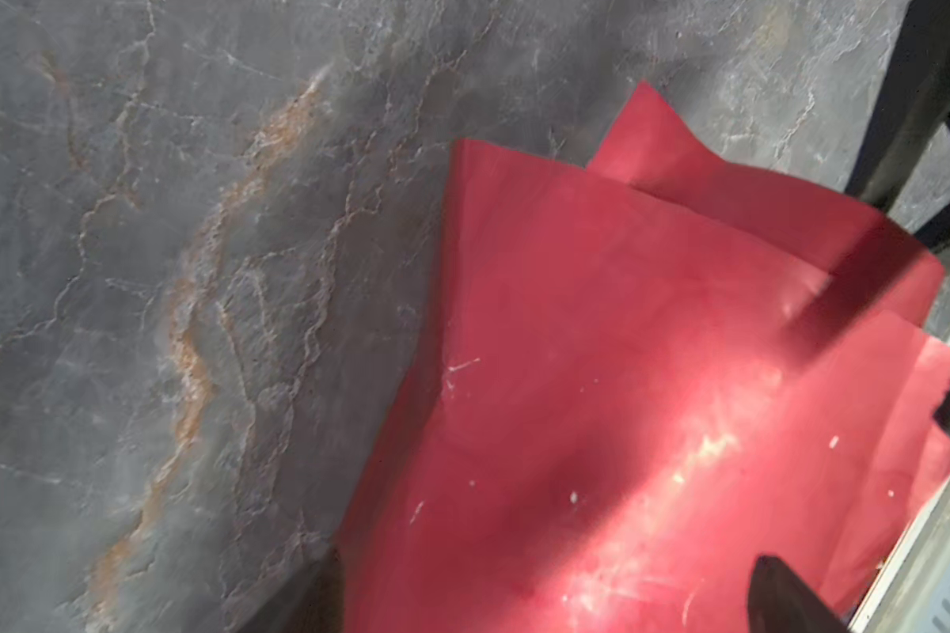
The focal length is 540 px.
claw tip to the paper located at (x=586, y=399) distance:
1.5 inches.
